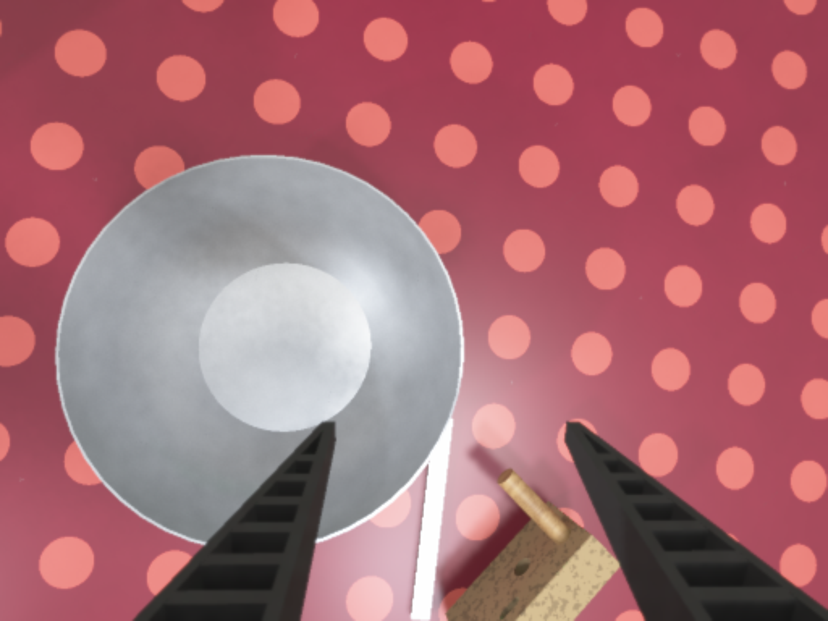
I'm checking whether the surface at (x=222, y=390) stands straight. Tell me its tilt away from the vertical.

Roughly 89°.

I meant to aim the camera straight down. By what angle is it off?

Roughly 9°.

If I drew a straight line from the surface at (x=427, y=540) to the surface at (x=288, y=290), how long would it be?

Roughly 16.9 cm.

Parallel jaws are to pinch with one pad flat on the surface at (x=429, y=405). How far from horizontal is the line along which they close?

Roughly 20°.

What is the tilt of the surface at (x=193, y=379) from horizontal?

Roughly 39°.

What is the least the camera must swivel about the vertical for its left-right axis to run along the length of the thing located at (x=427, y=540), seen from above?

Roughly 83°.

